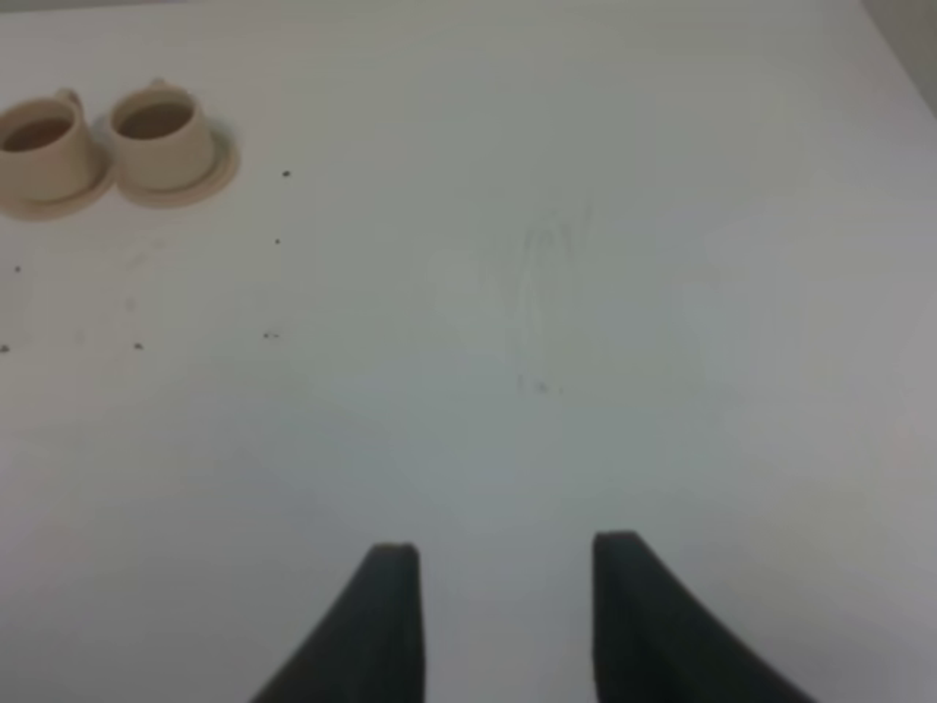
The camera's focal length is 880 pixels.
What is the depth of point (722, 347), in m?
0.43
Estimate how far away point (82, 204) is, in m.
0.53
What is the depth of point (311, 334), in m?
0.45
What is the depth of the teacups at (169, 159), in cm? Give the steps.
Real size ≈ 7.0 cm
Opposite edges: (124, 97), (197, 198)
Size in the image = sqrt((197 - 124)^2 + (198 - 97)^2) = 125 px
Depth = focal length * real size / size in the image = 880 * 7.0 / 125 = 49.3 cm
